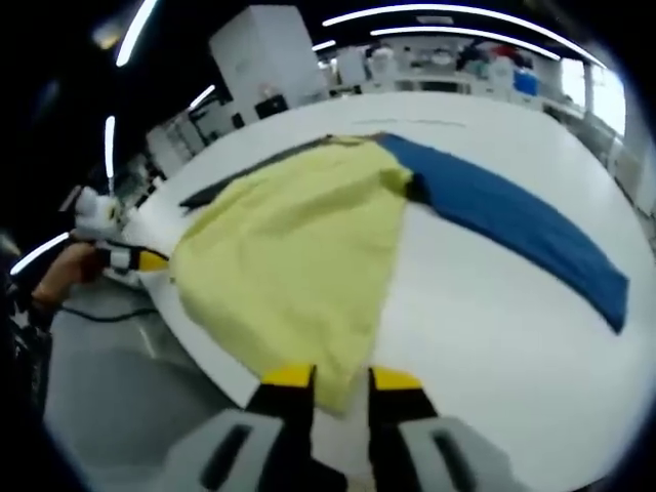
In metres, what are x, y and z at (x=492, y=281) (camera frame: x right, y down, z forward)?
(0.119, 0.012, 0.133)

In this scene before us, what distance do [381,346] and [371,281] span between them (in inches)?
2.06

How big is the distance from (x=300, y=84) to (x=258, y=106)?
62.3 centimetres

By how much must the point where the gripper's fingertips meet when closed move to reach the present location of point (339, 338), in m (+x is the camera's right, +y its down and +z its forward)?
(-0.009, -0.007, 0.009)

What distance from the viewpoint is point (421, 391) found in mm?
81

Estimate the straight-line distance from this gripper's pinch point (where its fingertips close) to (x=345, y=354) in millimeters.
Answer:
6

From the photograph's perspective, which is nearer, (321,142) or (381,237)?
(381,237)

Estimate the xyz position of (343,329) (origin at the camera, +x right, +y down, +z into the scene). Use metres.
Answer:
(0.005, 0.043, 0.142)

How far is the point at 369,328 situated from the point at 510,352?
0.102 meters

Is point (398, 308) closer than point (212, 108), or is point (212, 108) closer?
point (398, 308)

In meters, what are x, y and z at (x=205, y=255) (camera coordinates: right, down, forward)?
(-0.175, -0.014, 0.249)

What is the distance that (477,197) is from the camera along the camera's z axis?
0.188 meters

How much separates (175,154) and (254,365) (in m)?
6.057

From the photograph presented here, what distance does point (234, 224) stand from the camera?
0.274 m

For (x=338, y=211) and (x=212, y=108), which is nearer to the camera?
(x=338, y=211)

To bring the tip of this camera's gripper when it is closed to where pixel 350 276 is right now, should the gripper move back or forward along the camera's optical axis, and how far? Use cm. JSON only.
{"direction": "forward", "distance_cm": 4.4}

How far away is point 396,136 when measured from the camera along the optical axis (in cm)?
32.9

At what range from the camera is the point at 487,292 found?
0.425 ft

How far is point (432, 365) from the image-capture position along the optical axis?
114mm

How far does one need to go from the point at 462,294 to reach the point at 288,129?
750 mm

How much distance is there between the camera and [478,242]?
15.8 centimetres

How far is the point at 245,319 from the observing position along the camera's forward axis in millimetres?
166

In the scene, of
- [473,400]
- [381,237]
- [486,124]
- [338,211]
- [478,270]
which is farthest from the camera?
[486,124]

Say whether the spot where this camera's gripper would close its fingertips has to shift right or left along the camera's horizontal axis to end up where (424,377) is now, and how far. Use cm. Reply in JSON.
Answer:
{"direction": "right", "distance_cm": 4.2}

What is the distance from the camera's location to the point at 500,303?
0.121 meters

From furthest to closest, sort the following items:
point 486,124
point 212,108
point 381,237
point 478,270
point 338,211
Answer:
1. point 212,108
2. point 486,124
3. point 338,211
4. point 381,237
5. point 478,270

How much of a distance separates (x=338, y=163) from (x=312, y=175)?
0.049 metres
